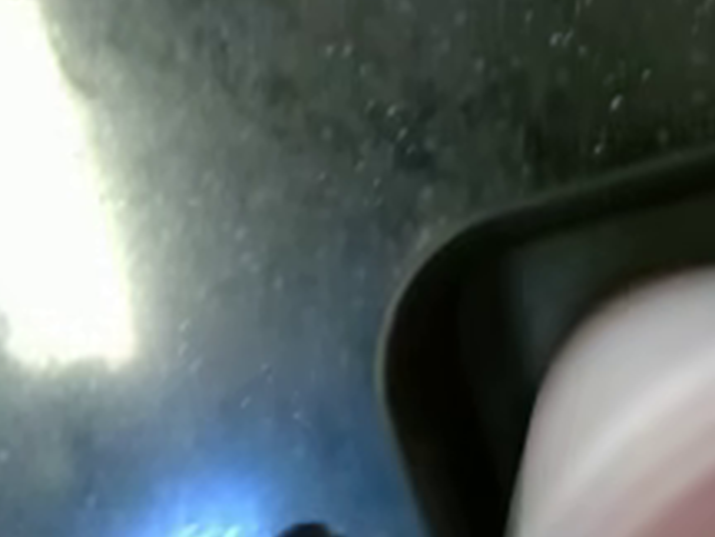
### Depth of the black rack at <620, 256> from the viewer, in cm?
17.1 cm

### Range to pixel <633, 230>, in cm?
17.1 cm

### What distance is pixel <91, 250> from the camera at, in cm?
18.0 cm

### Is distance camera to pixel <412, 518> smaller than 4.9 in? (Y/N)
N

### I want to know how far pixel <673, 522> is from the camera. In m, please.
0.091 m

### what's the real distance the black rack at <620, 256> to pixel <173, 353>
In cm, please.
7.5 cm

